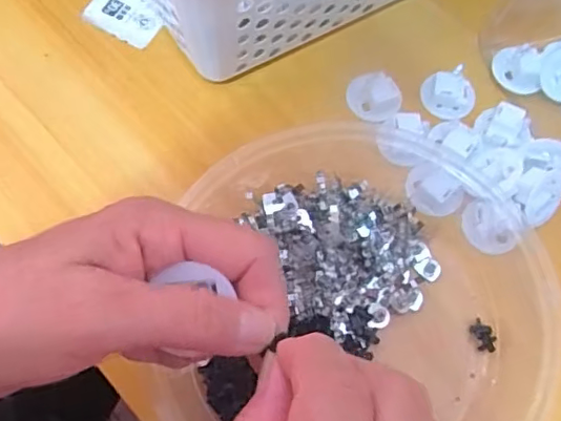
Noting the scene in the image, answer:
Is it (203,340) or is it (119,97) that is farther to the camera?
(119,97)

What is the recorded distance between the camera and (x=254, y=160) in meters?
0.298

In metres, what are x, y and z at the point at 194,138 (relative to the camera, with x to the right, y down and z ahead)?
(-0.051, -0.043, 0.355)

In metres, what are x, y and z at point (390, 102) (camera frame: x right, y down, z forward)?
(0.064, -0.063, 0.349)

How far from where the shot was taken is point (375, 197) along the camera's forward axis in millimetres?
326

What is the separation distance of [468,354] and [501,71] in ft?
0.561

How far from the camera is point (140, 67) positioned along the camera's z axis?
1.194ft

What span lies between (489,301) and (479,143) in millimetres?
91

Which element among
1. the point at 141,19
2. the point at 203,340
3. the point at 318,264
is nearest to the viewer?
the point at 203,340

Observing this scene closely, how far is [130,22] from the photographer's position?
380 millimetres

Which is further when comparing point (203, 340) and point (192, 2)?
point (192, 2)

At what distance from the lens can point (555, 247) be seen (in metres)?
0.331

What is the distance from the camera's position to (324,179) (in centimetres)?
32.4

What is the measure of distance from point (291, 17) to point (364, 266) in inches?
5.55

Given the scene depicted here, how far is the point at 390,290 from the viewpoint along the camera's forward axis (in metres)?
0.315

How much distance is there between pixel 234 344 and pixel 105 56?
0.240m

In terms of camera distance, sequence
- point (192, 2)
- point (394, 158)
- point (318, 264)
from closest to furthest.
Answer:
point (192, 2)
point (318, 264)
point (394, 158)

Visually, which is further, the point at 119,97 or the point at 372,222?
the point at 119,97

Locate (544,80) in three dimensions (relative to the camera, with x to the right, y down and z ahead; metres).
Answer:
(0.155, -0.076, 0.349)

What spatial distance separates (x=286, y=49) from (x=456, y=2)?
5.41 inches

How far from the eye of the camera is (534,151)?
1.091ft

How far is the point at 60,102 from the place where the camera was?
354 mm

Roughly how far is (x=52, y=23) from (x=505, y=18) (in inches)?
11.03
